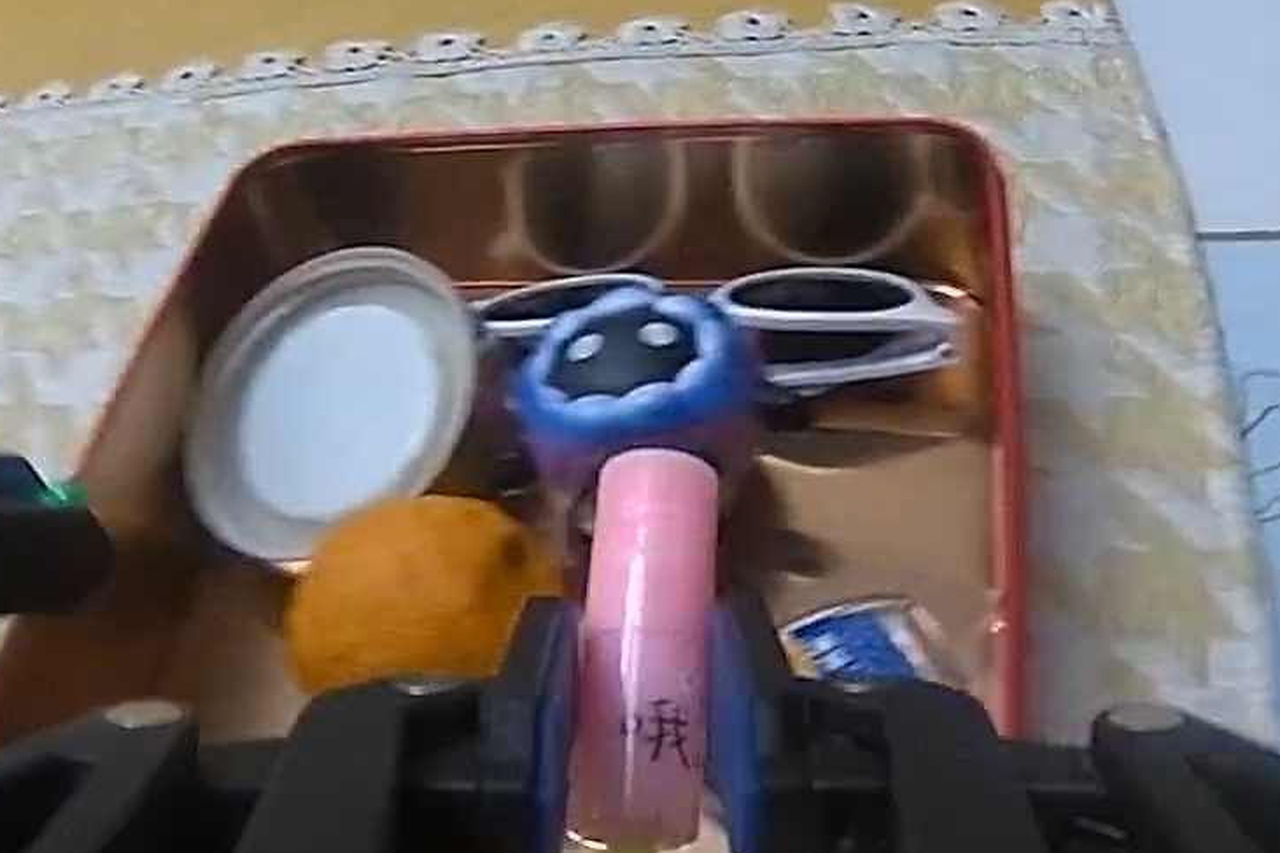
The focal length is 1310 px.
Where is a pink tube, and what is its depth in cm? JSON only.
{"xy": [652, 545], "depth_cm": 14.8}
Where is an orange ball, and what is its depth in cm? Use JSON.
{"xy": [417, 584], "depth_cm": 22.3}
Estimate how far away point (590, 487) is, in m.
0.257
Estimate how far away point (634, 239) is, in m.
0.322
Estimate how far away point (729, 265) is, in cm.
32.4
